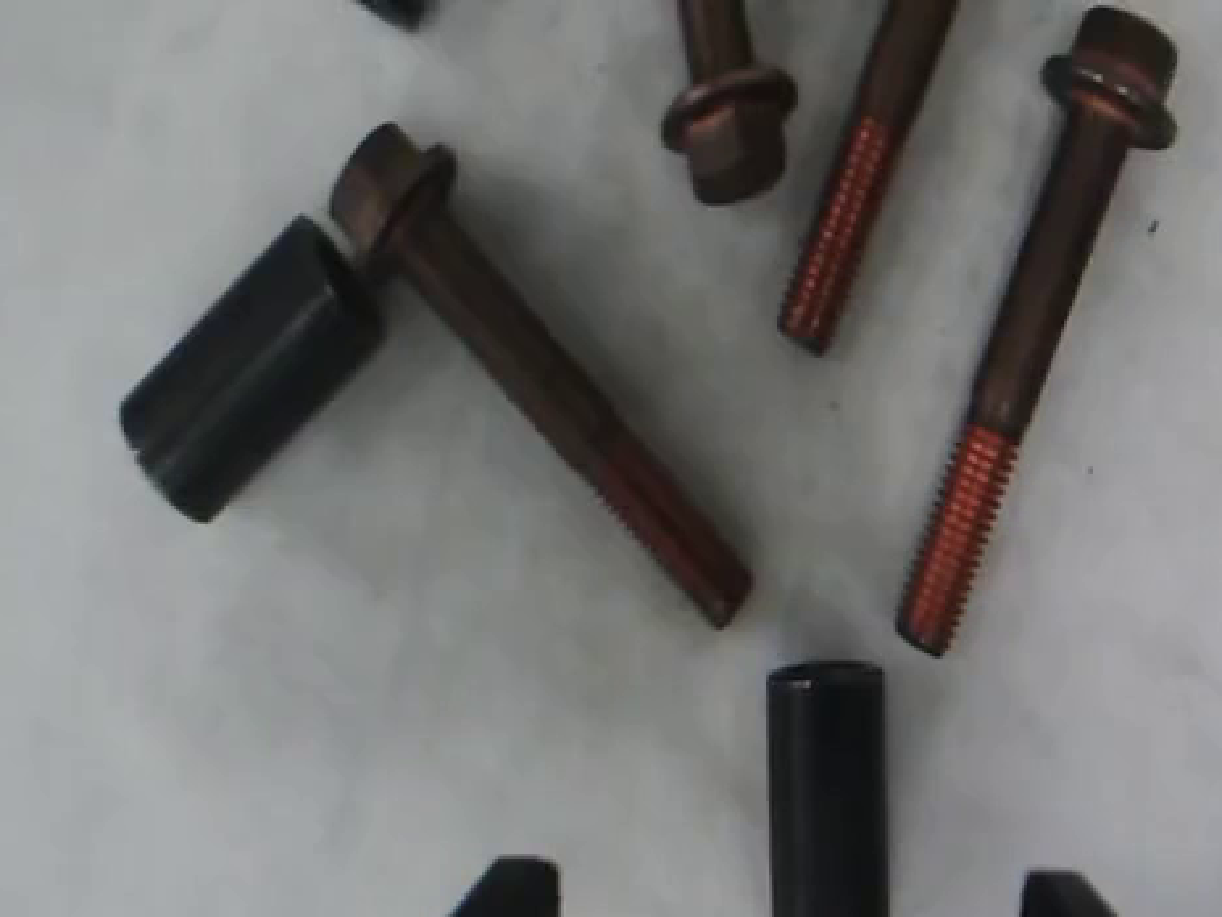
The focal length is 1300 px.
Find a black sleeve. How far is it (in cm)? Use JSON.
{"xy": [828, 826], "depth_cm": 16.5}
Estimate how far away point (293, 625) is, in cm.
17.3
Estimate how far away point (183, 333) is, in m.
0.167
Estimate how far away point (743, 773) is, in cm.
17.7
